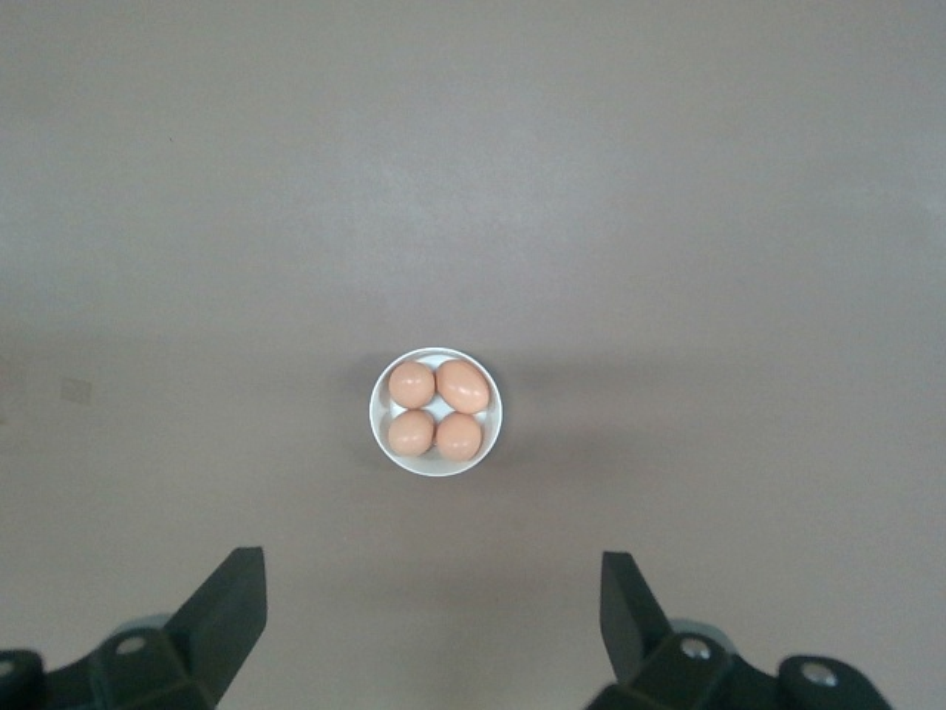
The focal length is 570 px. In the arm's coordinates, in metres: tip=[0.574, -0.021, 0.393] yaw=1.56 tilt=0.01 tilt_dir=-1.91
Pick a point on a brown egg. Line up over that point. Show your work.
Brown egg: pixel (461, 383)
Going straight down, the gripper lands at: (464, 379)
Gap right in the image ≈ -0.003 m
Gap up in the image ≈ -0.004 m
Image right, in the arm's axes = (cos(yaw), sin(yaw)) = (cos(1.56), sin(1.56)) = (0.011, 1.000)
Image up, in the arm's axes = (-sin(yaw), cos(yaw)) = (-1.000, 0.011)
Move = gap right · image right + gap up · image up = -0.003 · (0.011, 1.000) + (-0.004) · (-1.000, 0.011) = (0.004, -0.003) m
Goal = tip + move = (0.574, -0.021) + (0.004, -0.003) = (0.578, -0.024) m
Length of the move = √(0.004² + (-0.003)²) = 0.005 m
Lined up before moving (within 0.02 m)? 0.005 < 0.02, so yes
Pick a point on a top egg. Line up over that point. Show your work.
Top egg: pixel (411, 377)
Going straight down, the gripper lands at: (464, 379)
Gap right in the image ≈ -0.047 m
Gap up in the image ≈ 0.002 m
Image right, in the arm's axes = (cos(yaw), sin(yaw)) = (cos(1.56), sin(1.56)) = (0.011, 1.000)
Image up, in the arm's axes = (-sin(yaw), cos(yaw)) = (-1.000, 0.011)
Move = gap right · image right + gap up · image up = -0.047 · (0.011, 1.000) + 0.002 · (-1.000, 0.011) = (-0.003, -0.047) m
Goal = tip + move = (0.574, -0.021) + (-0.003, -0.047) = (0.571, -0.068) m
Length of the move = √((-0.003)² + (-0.047)²) = 0.047 m
Lined up before moving (within 0.02 m)? 0.047 ≥ 0.02, so no
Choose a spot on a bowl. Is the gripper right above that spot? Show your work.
Bowl: pixel (429, 465)
Going straight down, the gripper lands at: (464, 379)
Gap right in the image ≈ -0.034 m
Gap up in the image ≈ -0.079 m
Image right, in the arm's axes = (cos(yaw), sin(yaw)) = (cos(1.56), sin(1.56)) = (0.011, 1.000)
Image up, in the arm's axes = (-sin(yaw), cos(yaw)) = (-1.000, 0.011)
Move = gap right · image right + gap up · image up = -0.034 · (0.011, 1.000) + (-0.079) · (-1.000, 0.011) = (0.079, -0.035) m
Goal = tip + move = (0.574, -0.021) + (0.079, -0.035) = (0.653, -0.056) m
Length of the move = √(0.079² + (-0.035)²) = 0.086 m
Lined up (within 0.02 m)? 0.086 ≥ 0.02, so no
